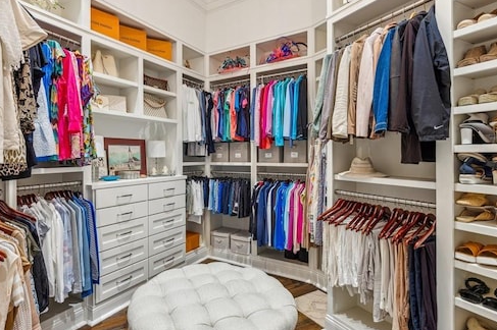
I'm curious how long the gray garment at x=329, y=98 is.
about 0.61 m

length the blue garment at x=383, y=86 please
about 0.59 m

